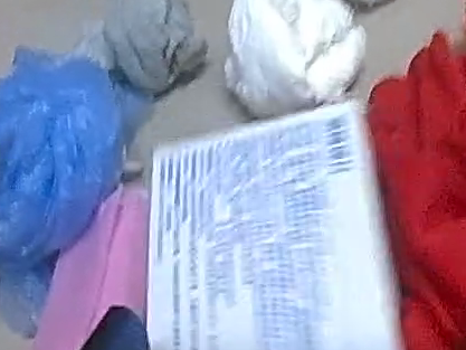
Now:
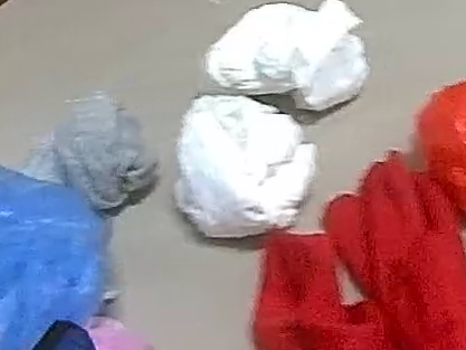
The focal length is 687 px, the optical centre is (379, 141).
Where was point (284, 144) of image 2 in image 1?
[334, 25]
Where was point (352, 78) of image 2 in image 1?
out of view
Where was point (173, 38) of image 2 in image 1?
out of view
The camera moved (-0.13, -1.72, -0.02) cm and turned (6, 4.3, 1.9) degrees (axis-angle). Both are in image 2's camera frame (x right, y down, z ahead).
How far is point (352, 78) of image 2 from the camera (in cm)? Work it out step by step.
Same point in image 1: out of view, so can't triangulate
Estimated depth: about 30.3 cm
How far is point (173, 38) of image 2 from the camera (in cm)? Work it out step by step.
Same point in image 1: out of view, so can't triangulate
Estimated depth: about 38.6 cm
